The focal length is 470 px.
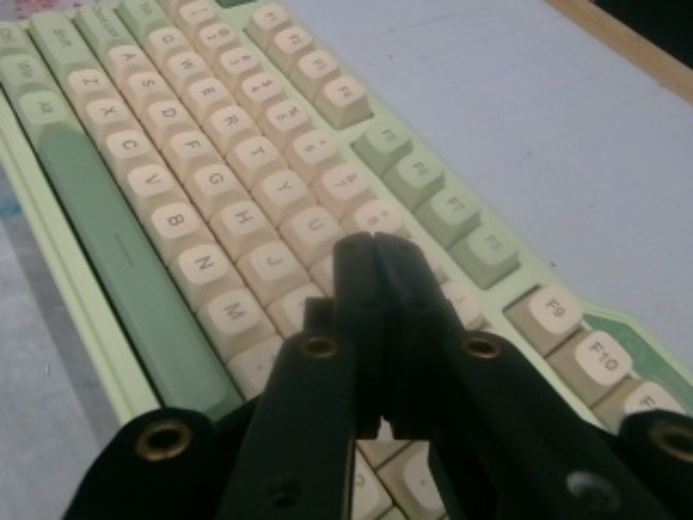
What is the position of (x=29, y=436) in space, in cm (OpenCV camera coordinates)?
(-9.1, 5.1, 13.2)

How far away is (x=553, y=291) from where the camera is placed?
151 millimetres

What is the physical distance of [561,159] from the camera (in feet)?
0.843

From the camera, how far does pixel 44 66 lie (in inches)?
7.22

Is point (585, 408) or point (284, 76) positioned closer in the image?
point (585, 408)

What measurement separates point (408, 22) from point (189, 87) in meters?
0.182

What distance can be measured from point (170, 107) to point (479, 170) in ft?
0.486

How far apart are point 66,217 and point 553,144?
24.0 cm

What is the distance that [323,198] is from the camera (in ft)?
0.543

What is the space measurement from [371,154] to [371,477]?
0.367ft

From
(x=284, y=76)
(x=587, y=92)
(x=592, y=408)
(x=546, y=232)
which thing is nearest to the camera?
(x=592, y=408)

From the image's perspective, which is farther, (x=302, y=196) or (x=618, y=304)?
(x=618, y=304)

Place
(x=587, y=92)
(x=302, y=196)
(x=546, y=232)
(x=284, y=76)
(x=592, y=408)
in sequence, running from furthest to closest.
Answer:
(x=587, y=92) > (x=546, y=232) > (x=284, y=76) > (x=302, y=196) > (x=592, y=408)

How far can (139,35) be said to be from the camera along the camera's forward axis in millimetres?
200

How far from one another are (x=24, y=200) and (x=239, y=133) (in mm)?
76

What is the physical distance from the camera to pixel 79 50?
0.605 feet

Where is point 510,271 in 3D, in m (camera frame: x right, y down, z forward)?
(0.056, 0.004, 0.162)

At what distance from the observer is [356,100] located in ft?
0.615

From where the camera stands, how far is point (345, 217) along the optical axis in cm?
16.2

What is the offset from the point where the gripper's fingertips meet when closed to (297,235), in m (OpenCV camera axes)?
(-0.022, -0.015, 0.042)

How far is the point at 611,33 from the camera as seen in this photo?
0.388m

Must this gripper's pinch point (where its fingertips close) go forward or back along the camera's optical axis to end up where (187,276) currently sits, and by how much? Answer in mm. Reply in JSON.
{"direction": "forward", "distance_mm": 26}

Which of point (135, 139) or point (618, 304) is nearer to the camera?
point (135, 139)

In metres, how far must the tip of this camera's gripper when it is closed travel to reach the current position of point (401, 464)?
0.047

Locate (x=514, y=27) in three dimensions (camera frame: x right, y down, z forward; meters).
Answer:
(0.118, -0.164, 0.332)

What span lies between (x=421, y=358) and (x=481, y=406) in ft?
0.056

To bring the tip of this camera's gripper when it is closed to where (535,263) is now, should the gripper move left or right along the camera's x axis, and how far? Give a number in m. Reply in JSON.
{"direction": "right", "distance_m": 0.060}
